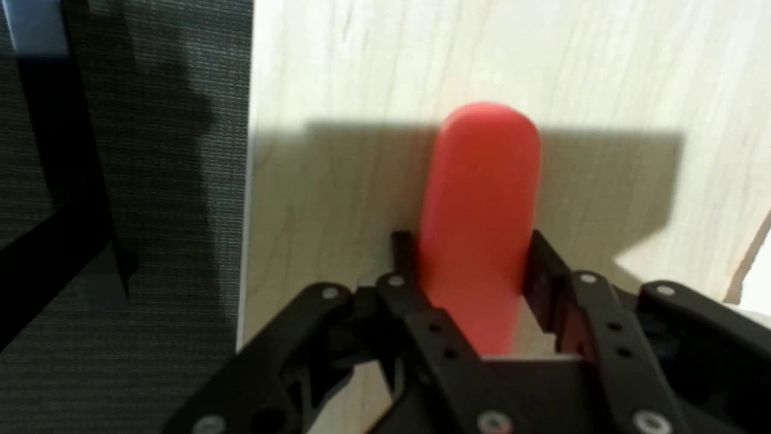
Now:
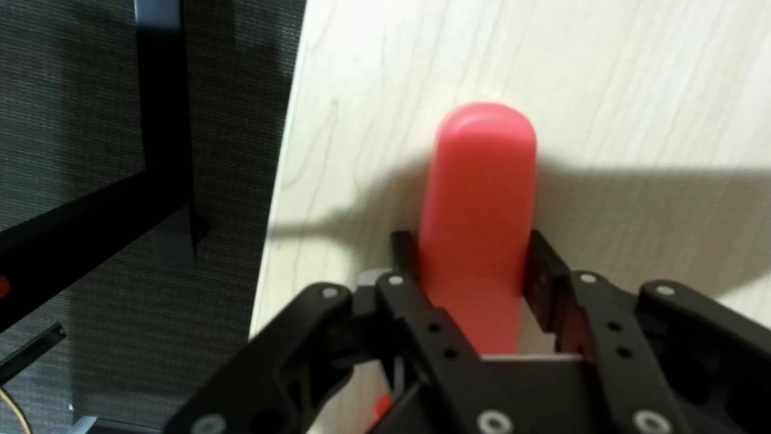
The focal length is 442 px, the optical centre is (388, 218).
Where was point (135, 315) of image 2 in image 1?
[67, 366]
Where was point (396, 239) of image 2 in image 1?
on the gripper
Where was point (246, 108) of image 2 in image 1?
[160, 131]
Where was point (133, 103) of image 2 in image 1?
[27, 140]
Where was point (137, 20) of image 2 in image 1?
[16, 49]
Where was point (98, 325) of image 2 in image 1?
[25, 384]
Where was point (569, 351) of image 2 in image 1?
on the gripper
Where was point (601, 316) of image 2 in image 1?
on the gripper
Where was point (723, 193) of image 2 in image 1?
[638, 234]
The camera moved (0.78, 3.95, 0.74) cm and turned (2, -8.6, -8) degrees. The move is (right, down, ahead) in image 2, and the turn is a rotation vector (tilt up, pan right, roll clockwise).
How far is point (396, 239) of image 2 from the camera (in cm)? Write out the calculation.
Same point in image 1: it moves with the camera, so can't triangulate
Depth ≈ 15.6 cm
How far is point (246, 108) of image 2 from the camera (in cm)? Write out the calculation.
Same point in image 1: (160, 131)
Lens distortion: small
Corrected for the turn = (160, 131) rotated by (-2, 8.6, 8) degrees = (252, 127)
Disparity in y = 127 − 108 = 19 px
Pixels from centre = 127 − 218 = -91 px
Depth = (focal length × move down − pixels from centre × move ahead) ÷ disparity = (442 × 3.95 − (-91) × 0.74) ÷ 19 = (1745.9 − (-67.34)) ÷ 19 = 1813.24 ÷ 19 = 95.4 cm
